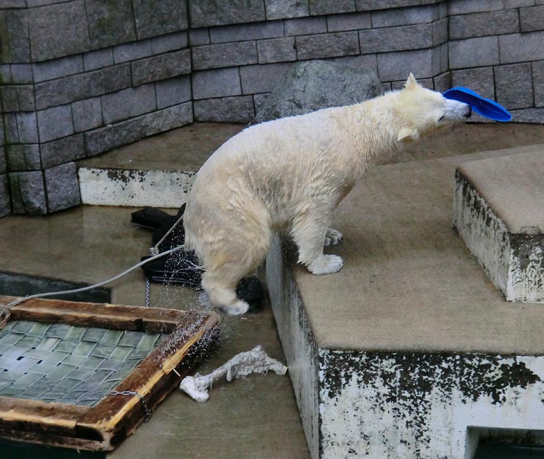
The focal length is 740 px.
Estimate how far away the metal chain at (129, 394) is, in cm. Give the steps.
Opposite edges: (110, 391), (149, 418)
True size: about 23.2 cm
Apparent size = sqrt((149 - 110)^2 + (418 - 391)^2) = 47 px
Depth = focal length * true size / apparent size = 740 * 23.2 / 47 = 365.3 cm
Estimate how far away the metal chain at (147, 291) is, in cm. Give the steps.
Opposite edges: (147, 278), (147, 306)
True size: about 19.3 cm
Apparent size = 306 - 278 = 28 px
Depth = focal length * true size / apparent size = 740 * 19.3 / 28 = 510.1 cm
